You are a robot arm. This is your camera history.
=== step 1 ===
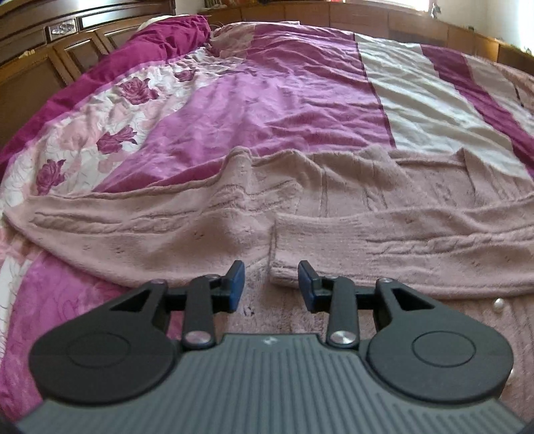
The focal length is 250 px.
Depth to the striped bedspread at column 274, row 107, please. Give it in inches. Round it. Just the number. 17
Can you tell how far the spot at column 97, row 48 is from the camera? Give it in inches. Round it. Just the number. 29
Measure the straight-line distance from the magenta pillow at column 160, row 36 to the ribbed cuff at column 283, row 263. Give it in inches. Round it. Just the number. 40
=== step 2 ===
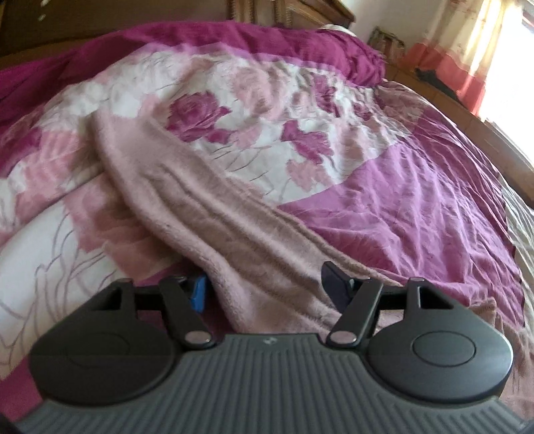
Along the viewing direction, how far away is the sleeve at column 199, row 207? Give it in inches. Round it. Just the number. 7
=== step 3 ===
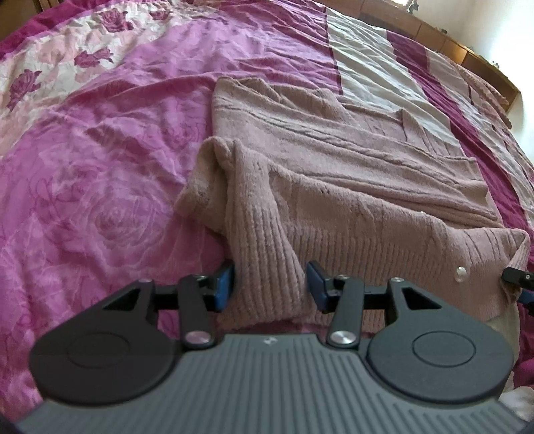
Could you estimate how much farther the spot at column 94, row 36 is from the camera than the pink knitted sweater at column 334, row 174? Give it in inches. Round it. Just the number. 6
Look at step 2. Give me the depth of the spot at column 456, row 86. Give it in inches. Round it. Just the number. 62
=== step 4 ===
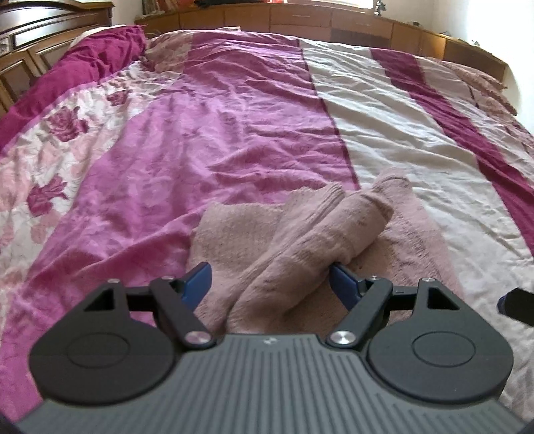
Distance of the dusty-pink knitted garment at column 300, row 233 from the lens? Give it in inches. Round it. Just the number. 7
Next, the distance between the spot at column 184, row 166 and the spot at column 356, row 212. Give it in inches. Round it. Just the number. 10
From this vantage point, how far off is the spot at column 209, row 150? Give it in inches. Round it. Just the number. 14
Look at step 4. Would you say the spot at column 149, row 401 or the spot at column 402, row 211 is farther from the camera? spot at column 402, row 211
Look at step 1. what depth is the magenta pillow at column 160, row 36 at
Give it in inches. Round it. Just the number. 29
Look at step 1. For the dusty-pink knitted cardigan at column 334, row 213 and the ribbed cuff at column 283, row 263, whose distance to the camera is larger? dusty-pink knitted cardigan
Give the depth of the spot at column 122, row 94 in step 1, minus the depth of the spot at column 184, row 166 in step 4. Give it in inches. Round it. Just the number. 7
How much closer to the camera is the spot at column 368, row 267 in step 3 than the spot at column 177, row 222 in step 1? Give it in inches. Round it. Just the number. 3
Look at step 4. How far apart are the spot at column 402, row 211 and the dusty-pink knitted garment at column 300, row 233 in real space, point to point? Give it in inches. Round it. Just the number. 4
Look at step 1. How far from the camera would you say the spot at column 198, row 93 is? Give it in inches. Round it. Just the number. 21
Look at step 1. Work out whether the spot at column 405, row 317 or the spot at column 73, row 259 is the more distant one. spot at column 73, row 259
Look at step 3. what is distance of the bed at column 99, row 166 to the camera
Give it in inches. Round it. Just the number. 8
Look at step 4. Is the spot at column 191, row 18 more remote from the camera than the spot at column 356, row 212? yes
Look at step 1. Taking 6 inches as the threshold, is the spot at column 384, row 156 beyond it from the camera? yes
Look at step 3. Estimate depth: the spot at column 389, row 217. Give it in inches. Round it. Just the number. 6
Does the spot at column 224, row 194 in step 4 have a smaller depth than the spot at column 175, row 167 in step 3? no
